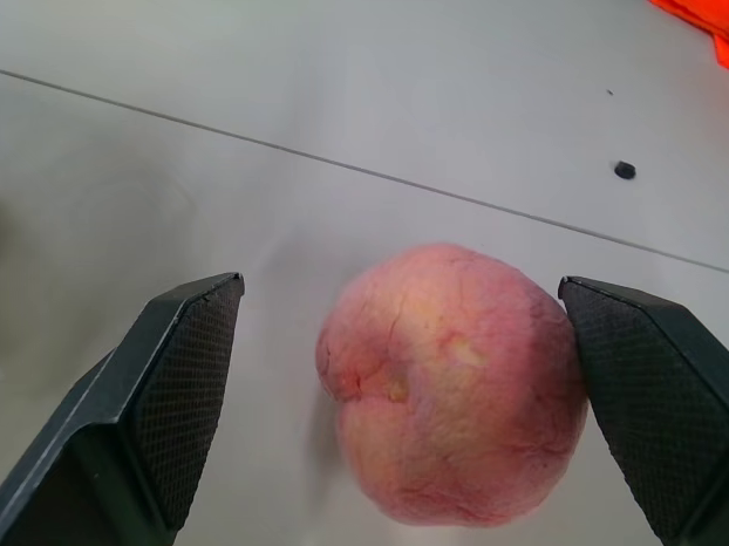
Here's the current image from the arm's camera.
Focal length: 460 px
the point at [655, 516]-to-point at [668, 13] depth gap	0.32 m.
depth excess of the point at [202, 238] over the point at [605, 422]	0.08 m.
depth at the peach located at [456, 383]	0.08 m.
